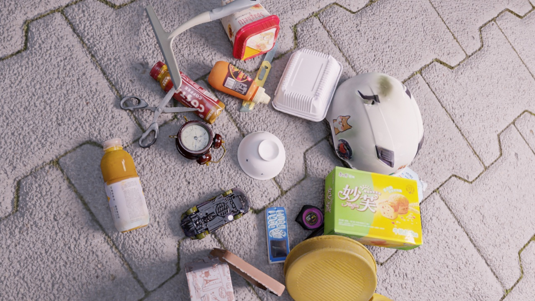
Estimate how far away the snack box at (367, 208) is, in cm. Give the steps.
Edges: (324, 208), (419, 208)
True size ≈ 21.9 cm
Apparent size = 419 - 324 = 95 px
Focal length ≈ 380 px
Distance = focal length * true size / apparent size = 380 * 21.9 / 95 = 87.6 cm
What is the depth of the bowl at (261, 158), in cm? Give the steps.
Edges: (261, 131), (261, 180)
True size ≈ 11.2 cm
Apparent size = 180 - 131 = 49 px
Distance = focal length * true size / apparent size = 380 * 11.2 / 49 = 86.9 cm
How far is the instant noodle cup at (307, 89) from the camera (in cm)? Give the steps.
Edges: (319, 52), (295, 116)
True size ≈ 16.4 cm
Apparent size = sqrt((319 - 295)^2 + (116 - 52)^2) = 68 px
Distance = focal length * true size / apparent size = 380 * 16.4 / 68 = 91.6 cm
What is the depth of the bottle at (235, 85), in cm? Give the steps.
Edges: (211, 70), (269, 99)
True size ≈ 15.3 cm
Apparent size = sqrt((269 - 211)^2 + (99 - 70)^2) = 65 px
Distance = focal length * true size / apparent size = 380 * 15.3 / 65 = 89.4 cm
